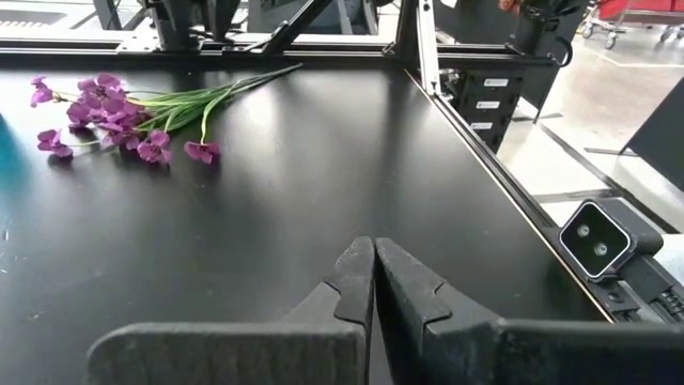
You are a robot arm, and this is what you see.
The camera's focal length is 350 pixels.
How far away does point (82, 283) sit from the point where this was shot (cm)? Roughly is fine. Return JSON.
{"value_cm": 23}
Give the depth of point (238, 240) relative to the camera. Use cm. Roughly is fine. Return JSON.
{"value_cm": 27}
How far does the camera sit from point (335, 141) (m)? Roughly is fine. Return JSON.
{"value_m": 0.39}
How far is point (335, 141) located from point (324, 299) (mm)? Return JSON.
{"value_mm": 330}
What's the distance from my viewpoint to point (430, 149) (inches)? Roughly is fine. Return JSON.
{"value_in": 15}
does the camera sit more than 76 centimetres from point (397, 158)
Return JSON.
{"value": false}
